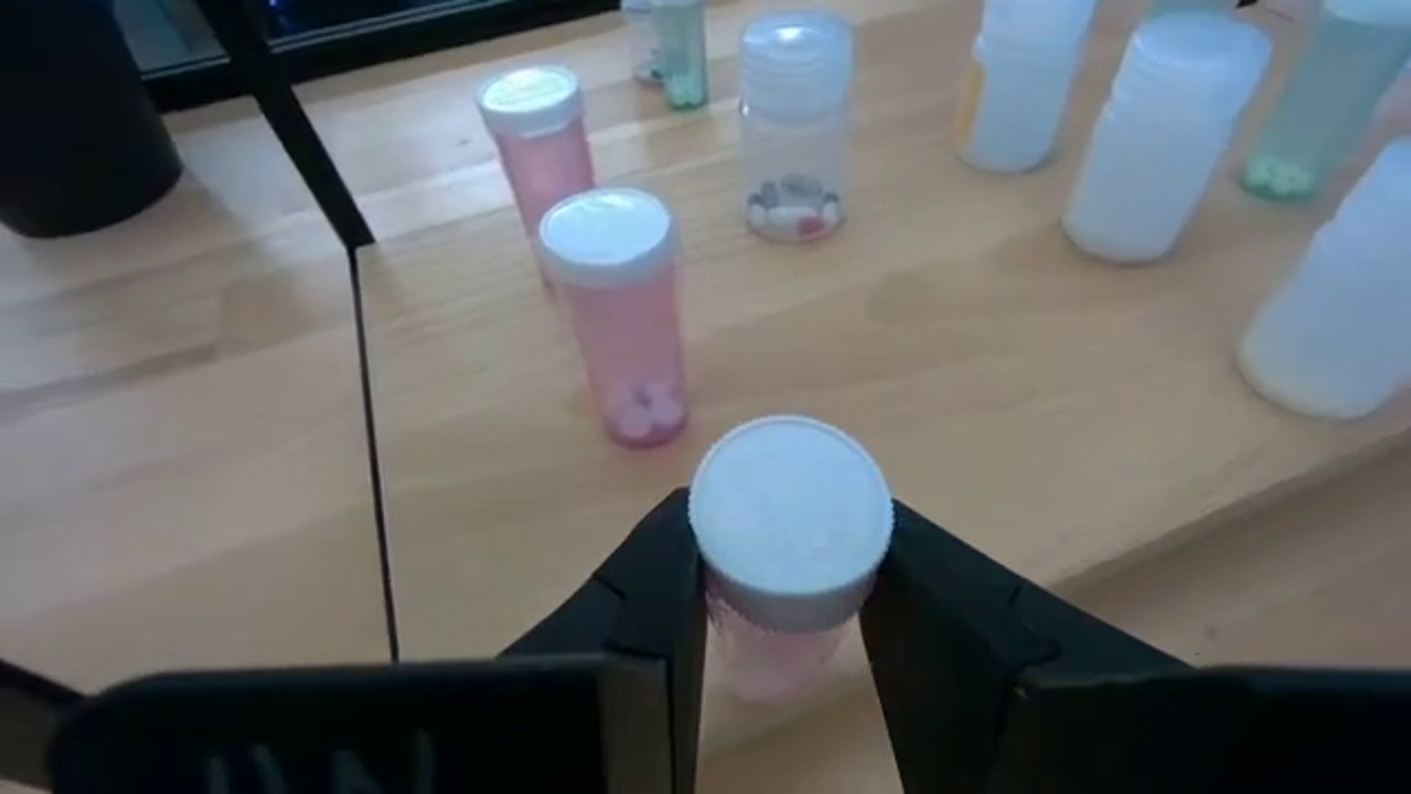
### If the image is read out row by row starting from the top, is the white cap at (x=790, y=499) reached before the pink bottle at (x=609, y=245)?
no

### Sweeping a ruler's edge bottom-to-top across the picture, which object does it meet first, the pink bottle at (x=609, y=245) or the white cap at (x=790, y=499)?
the white cap

